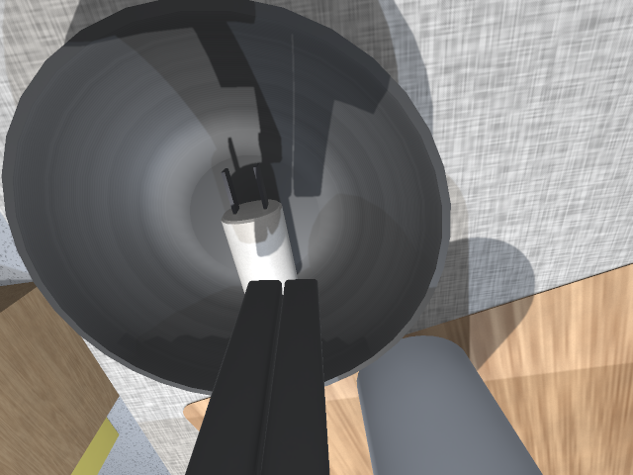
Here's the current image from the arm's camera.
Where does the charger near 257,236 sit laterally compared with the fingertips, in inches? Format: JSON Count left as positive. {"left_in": 0.4}
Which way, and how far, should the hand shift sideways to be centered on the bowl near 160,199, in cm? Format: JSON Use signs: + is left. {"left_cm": 5.7}
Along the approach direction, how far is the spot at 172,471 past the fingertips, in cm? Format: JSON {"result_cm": 4.9}
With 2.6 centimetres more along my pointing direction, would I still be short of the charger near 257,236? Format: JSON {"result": false}
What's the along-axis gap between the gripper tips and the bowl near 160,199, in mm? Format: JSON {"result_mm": 38}
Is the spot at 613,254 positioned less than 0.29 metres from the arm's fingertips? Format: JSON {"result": true}
